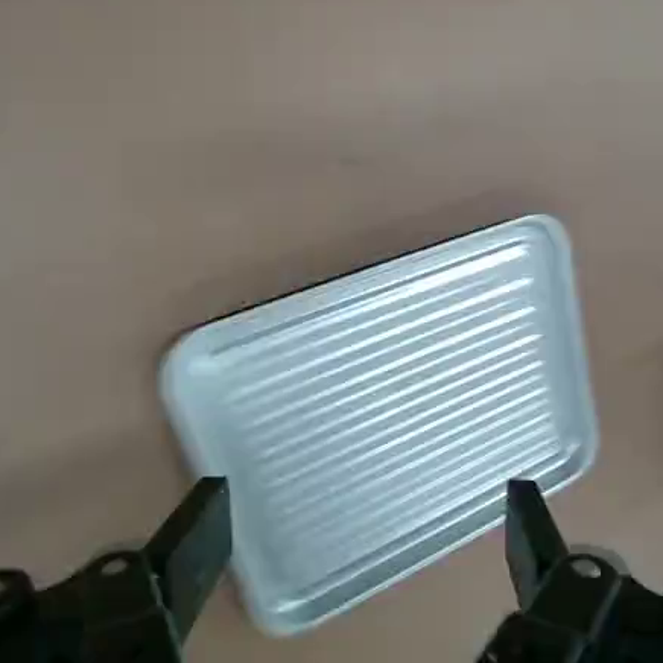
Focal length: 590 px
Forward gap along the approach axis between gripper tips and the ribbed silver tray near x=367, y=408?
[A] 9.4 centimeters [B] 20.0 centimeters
[B] 20.0 centimeters
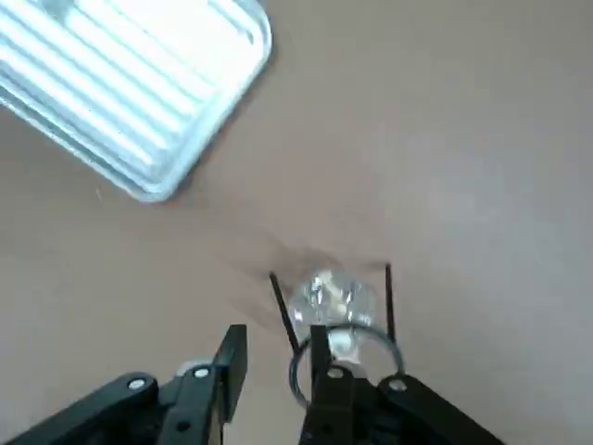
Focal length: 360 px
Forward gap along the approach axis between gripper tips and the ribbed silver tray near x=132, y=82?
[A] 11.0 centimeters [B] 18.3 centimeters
[B] 18.3 centimeters
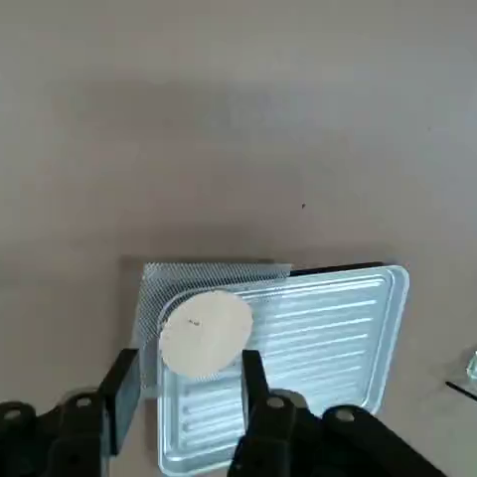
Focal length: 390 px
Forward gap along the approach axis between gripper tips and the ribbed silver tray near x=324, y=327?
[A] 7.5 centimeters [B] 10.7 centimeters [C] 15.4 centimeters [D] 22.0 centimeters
[D] 22.0 centimeters
